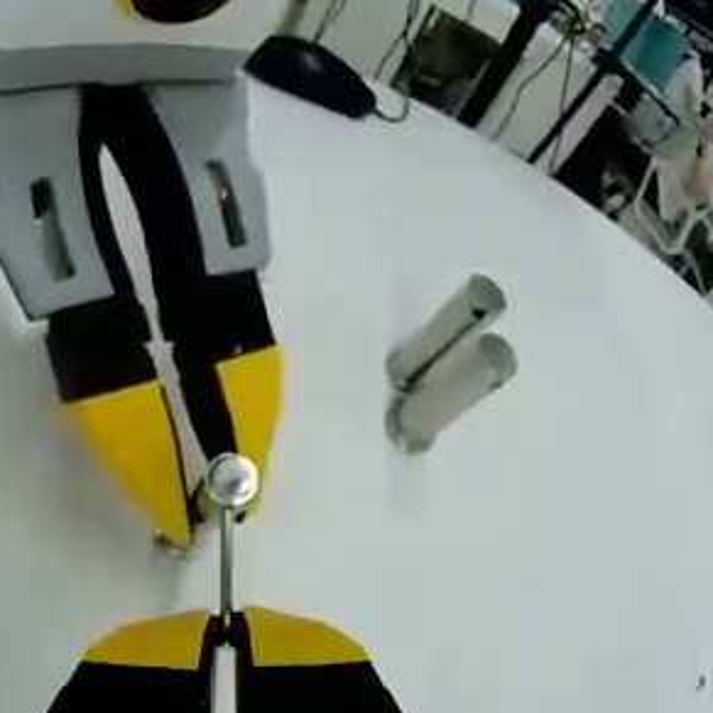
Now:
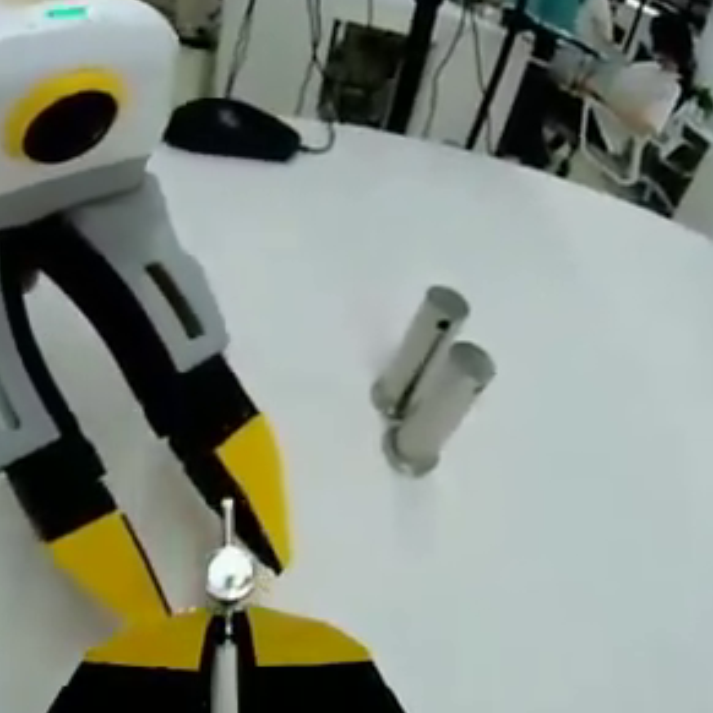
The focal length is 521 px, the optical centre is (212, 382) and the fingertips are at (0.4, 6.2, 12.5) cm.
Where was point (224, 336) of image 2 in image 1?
[265, 254]
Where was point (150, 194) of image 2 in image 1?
[235, 92]
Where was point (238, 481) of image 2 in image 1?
[230, 406]
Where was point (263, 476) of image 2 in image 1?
[259, 408]
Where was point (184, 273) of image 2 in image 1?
[244, 180]
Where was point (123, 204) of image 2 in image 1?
[205, 94]
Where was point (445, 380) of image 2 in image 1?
[465, 366]
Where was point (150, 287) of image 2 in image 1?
[205, 184]
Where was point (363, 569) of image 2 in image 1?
[338, 530]
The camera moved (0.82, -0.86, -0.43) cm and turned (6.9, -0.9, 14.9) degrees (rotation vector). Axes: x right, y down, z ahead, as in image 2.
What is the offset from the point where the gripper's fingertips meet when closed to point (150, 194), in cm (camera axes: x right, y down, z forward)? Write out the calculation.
In image 1: (235, 92)
Lens distortion: too large to triangulate
Depth ≈ 14.2 cm
Right of the camera ≈ -1.8 cm
Down from the camera ≈ -5.4 cm
From the fingertips = (right, down, depth) - fingertips = (-1.8, -5.4, 14.2) - (0.4, 6.2, 12.5) = (-2.2, -11.6, 1.7) cm
If I closed now, would that point be between the fingertips? no
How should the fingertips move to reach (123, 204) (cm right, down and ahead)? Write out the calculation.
In image 1: (205, 94)
Lens distortion: too large to triangulate
Depth ≈ 13.8 cm
Right of the camera ≈ -2.5 cm
Down from the camera ≈ -5.0 cm
From the fingertips = (right, down, depth) - fingertips = (-2.5, -5.0, 13.8) - (0.4, 6.2, 12.5) = (-2.9, -11.2, 1.3) cm
If I closed now, would that point be between the fingertips? no
